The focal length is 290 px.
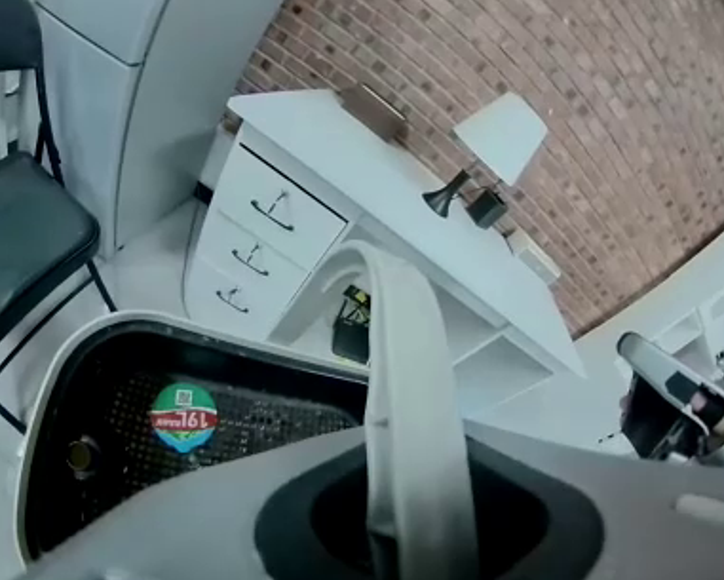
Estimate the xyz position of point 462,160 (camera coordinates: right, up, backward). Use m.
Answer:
(0.376, 0.504, -0.993)

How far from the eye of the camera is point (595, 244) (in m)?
1.063

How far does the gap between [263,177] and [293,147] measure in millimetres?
126

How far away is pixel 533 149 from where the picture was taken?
1.943 ft

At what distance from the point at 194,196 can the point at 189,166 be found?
246 mm

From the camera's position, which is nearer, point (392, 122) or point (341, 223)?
point (341, 223)

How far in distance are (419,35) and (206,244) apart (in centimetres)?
94.5

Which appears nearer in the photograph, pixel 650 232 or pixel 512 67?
pixel 512 67

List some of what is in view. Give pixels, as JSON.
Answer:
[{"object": "container", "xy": [276, 407]}, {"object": "round sticker", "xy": [185, 415]}]

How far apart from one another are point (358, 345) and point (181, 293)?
72.2 centimetres

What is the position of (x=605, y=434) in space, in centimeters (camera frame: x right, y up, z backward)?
(112.0, -71.4, -97.5)

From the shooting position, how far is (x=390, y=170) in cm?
75.5

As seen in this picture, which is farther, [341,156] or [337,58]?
[337,58]

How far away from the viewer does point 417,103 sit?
900mm

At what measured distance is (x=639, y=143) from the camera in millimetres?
739

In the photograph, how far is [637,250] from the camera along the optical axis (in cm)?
101.7

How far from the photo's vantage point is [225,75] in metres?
0.799

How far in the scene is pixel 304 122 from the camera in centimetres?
62.1
